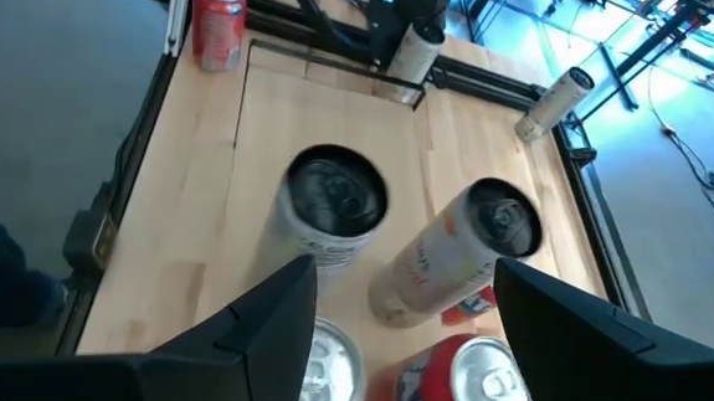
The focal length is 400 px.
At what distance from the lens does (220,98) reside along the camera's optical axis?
23.30 inches

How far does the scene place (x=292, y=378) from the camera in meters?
0.082

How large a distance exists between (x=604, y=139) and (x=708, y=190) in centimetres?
94.8

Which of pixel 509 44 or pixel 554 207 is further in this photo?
pixel 509 44

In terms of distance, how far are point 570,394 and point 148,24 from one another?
209.2 centimetres

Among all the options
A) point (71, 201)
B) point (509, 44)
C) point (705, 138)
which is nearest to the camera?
point (71, 201)

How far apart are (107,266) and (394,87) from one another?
0.469 metres

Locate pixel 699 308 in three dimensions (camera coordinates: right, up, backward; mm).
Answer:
(1872, -591, -2075)

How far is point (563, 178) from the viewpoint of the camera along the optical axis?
30.71 inches

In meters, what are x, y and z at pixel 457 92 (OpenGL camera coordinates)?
(0.204, 0.218, -0.805)

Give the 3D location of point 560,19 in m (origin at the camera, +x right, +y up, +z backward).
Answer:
(1.715, 1.526, -3.281)

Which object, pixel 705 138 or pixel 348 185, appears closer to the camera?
pixel 348 185

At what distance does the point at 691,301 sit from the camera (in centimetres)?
208.1

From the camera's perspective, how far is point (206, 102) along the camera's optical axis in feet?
1.905

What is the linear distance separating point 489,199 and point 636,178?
2.890 meters

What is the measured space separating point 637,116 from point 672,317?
1700 mm

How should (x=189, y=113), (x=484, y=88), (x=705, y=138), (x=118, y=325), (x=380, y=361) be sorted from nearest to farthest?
(x=380, y=361), (x=118, y=325), (x=189, y=113), (x=484, y=88), (x=705, y=138)

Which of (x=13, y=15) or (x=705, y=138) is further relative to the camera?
(x=705, y=138)

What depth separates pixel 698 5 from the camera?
2.318 metres

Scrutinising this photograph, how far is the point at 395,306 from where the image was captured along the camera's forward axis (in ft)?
1.032

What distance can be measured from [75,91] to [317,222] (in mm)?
1681

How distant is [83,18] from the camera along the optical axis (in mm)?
1673

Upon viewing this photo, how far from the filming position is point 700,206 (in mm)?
2614
